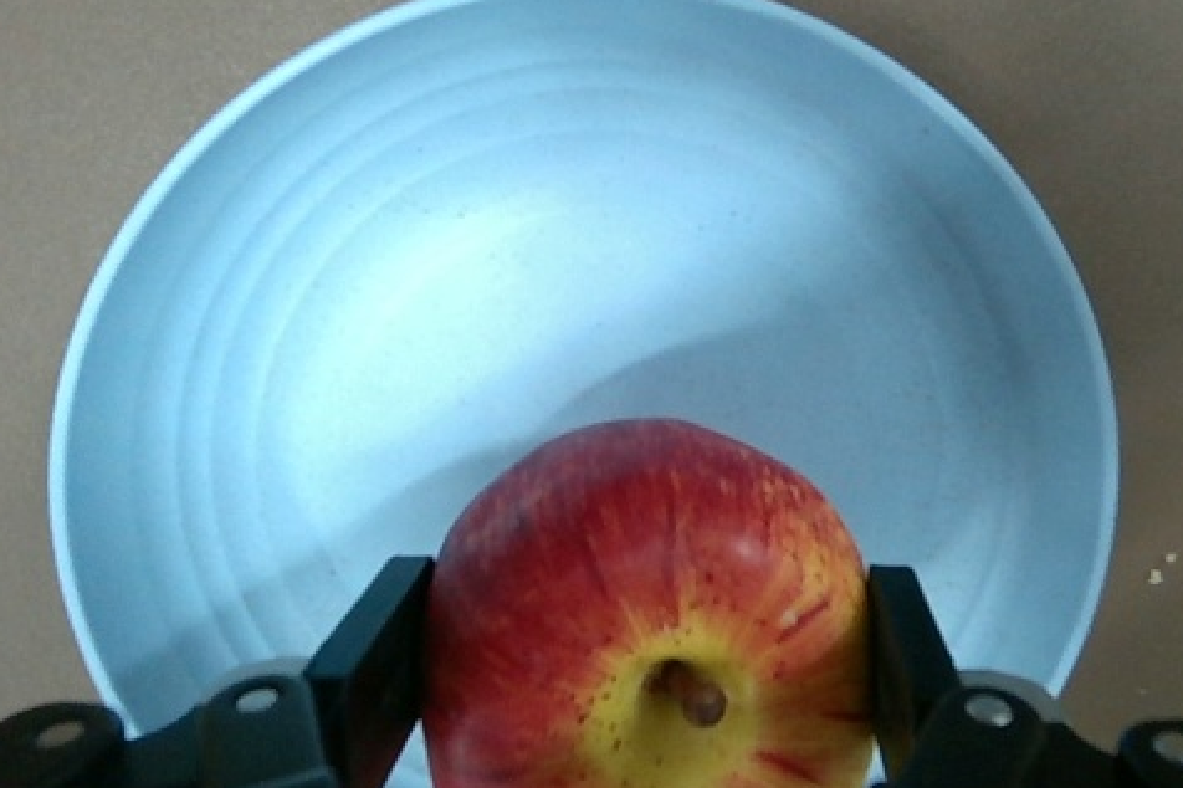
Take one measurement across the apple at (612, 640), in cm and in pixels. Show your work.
Actual span ≈ 6.2 cm
Endpoints: (431, 640), (866, 640)
Span in pixels = 866 − 431 = 435 px
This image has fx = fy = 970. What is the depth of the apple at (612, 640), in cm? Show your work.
Depth = focal length × actual span ÷ span in pixels = 970 × 6.2 ÷ 435 = 13.8 cm
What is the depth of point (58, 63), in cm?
18.4
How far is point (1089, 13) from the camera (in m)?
0.197
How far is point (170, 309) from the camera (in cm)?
17.8
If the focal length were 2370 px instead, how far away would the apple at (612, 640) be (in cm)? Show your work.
Depth = focal length × actual span ÷ span in pixels = 2370 × 6.2 ÷ 435 = 33.8 cm
